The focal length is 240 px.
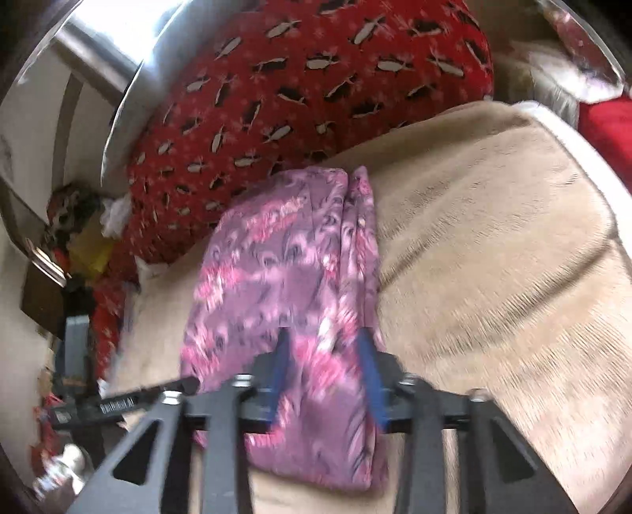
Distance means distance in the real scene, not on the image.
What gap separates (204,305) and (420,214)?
0.219 m

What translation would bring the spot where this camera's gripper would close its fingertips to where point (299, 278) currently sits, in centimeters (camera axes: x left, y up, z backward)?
(1.5, 3.0, -4.8)

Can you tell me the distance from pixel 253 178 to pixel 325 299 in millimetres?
336

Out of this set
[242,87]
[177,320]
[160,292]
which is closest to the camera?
[242,87]

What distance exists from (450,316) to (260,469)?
176mm

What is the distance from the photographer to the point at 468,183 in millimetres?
154

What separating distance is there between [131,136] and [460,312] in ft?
1.838

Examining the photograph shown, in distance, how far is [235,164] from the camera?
0.384 m

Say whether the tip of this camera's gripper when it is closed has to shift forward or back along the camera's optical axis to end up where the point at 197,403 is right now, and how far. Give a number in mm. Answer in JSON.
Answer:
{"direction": "back", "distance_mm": 61}

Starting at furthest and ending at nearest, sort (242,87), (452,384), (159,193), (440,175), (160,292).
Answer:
(160,292), (159,193), (242,87), (440,175), (452,384)

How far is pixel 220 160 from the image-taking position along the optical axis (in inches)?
14.83

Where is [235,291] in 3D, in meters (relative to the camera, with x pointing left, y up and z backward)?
(0.075, -0.019, -0.210)

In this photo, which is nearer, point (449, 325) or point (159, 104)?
point (449, 325)

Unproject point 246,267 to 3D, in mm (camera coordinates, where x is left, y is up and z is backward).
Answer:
(68, 3, -219)

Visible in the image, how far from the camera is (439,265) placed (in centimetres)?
15.0

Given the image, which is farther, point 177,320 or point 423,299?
point 177,320

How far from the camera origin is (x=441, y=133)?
0.628 feet

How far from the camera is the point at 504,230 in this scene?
118 millimetres

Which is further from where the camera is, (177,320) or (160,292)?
(160,292)

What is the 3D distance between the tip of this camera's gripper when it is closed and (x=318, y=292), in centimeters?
4.0

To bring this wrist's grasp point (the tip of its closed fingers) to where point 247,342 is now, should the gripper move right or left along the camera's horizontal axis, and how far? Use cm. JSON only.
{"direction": "left", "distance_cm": 5.5}

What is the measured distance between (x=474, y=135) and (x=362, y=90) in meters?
0.182

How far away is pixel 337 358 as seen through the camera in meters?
0.131

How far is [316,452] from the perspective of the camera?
0.358 ft

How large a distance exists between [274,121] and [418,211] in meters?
0.271

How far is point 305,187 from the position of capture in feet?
0.781

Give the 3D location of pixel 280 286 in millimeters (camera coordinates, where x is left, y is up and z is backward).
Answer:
(29, -12, -183)
